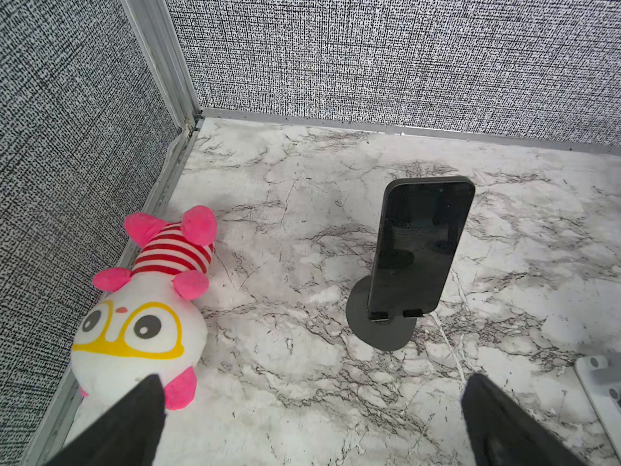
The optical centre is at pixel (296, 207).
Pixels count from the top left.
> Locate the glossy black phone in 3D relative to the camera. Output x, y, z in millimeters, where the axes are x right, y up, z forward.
(92, 9, 243)
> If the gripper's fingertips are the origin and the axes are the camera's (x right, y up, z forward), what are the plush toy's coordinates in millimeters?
(-153, -48, 182)
